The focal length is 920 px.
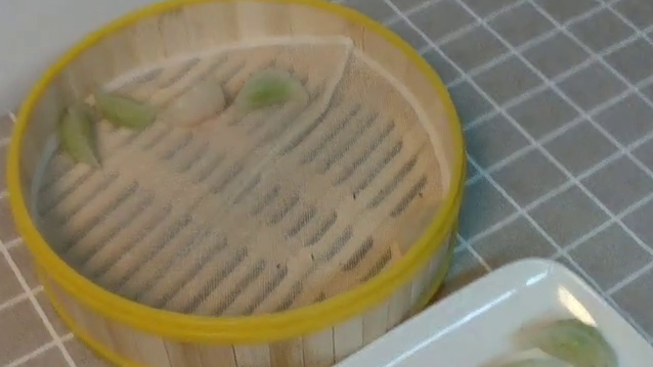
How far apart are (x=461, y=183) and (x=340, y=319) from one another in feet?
0.37

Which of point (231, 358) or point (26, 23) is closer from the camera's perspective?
point (231, 358)

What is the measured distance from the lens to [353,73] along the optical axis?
611 millimetres

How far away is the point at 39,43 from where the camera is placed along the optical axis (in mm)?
640

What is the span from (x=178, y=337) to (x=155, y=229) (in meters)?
0.09

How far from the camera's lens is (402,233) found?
1.725 ft

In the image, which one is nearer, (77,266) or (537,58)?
(77,266)

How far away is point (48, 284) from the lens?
506mm

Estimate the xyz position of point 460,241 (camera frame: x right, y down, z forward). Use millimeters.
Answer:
(84, 37, 579)

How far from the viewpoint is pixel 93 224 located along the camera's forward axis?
1.769 feet

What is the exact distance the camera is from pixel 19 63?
0.64 metres

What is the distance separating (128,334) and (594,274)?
280 millimetres

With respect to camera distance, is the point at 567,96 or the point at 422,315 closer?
the point at 422,315

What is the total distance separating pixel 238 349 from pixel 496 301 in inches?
5.99

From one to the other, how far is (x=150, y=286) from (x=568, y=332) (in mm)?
234

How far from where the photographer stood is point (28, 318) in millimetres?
544

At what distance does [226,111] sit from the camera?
0.60 m

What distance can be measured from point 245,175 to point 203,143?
37 millimetres

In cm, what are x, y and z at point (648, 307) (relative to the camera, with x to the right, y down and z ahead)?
(19.6, 7.5, 54.5)

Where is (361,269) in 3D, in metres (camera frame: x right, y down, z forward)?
(0.020, 0.049, 0.521)

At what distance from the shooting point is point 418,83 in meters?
0.58
